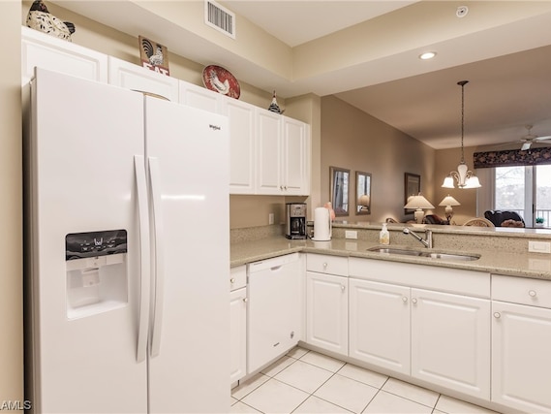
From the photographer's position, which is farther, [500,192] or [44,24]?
[500,192]

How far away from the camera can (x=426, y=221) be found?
6361 mm

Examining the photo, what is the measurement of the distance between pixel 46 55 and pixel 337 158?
10.8 feet

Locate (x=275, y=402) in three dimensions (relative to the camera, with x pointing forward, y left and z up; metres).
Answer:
(2.04, 0.00, -1.21)

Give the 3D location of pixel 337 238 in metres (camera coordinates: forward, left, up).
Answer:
(3.23, -0.61, -0.30)

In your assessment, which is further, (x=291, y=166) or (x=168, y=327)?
(x=291, y=166)

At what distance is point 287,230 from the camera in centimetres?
324

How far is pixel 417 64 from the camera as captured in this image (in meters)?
2.65

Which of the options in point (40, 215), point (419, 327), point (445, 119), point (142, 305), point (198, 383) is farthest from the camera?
point (445, 119)

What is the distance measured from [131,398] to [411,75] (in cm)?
304

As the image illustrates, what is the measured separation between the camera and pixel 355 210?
4690mm

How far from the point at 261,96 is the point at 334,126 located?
1.26 m

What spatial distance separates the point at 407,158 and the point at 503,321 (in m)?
5.43

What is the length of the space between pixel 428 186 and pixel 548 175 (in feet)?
8.44

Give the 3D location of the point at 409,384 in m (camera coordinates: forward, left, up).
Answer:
(2.21, -0.90, -1.20)

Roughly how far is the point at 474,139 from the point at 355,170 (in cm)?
422

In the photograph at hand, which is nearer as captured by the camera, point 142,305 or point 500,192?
point 142,305

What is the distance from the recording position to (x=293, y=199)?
3605 millimetres

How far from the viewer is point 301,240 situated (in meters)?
3.03

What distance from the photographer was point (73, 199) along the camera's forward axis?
114cm

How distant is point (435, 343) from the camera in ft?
6.76

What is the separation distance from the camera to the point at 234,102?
254cm

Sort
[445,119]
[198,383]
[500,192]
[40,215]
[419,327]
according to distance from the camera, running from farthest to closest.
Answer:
[500,192] → [445,119] → [419,327] → [198,383] → [40,215]
